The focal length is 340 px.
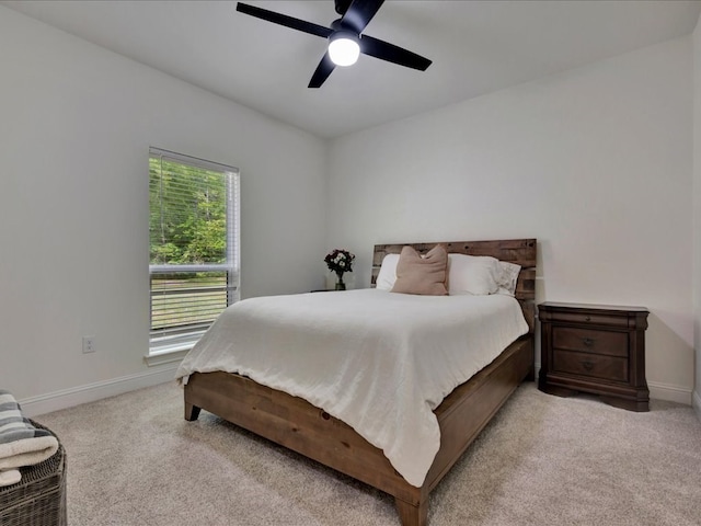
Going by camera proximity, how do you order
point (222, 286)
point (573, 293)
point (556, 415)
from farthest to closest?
point (222, 286) → point (573, 293) → point (556, 415)

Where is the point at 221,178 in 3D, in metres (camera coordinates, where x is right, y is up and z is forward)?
(-1.26, 0.83, 3.36)

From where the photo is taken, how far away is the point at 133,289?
2.72m

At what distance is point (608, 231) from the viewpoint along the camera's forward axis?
2.67 metres

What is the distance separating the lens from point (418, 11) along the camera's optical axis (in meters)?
2.17

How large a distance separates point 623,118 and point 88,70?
4.00m

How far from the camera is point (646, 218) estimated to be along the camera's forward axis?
2537 millimetres

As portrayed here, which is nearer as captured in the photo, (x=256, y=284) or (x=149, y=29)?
(x=149, y=29)

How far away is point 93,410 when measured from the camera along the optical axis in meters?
2.31

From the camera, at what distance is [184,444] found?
1.86 metres

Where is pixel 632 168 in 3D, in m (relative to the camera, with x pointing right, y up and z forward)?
(2.12, 0.71, 2.59)

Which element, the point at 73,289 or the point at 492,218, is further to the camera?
the point at 492,218

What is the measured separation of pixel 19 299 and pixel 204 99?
7.02 feet

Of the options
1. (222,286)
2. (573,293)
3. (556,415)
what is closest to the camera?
(556,415)

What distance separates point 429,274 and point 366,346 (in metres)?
1.56

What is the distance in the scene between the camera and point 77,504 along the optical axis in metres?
1.40

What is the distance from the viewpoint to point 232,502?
4.62 ft

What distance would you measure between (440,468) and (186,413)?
5.25 feet

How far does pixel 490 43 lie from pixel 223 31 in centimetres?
188

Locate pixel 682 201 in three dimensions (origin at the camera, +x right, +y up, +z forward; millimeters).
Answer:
(2344, 436, 2428)

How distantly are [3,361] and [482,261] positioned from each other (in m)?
3.44

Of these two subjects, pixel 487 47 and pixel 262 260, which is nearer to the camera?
pixel 487 47

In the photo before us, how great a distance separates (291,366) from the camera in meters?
1.66
